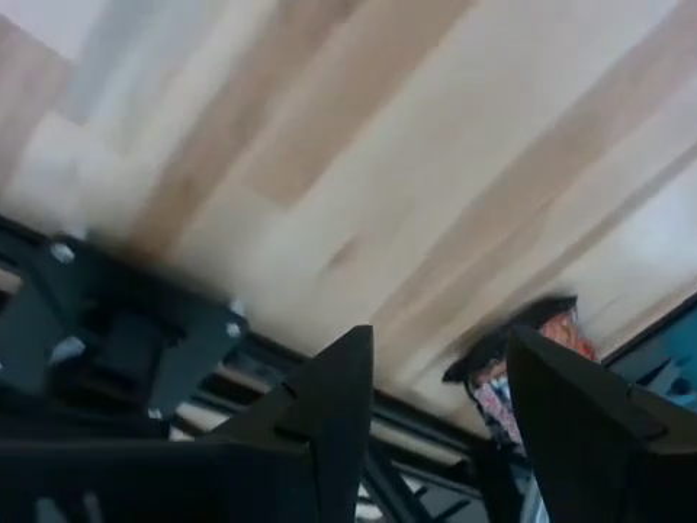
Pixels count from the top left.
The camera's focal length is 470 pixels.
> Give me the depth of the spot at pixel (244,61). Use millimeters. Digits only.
244
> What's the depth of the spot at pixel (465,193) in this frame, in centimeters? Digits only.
30.3
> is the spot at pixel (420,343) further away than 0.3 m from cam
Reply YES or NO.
YES.
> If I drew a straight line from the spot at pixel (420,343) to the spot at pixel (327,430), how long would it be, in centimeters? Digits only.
32.8
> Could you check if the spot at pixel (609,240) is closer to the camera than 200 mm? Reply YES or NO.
NO.
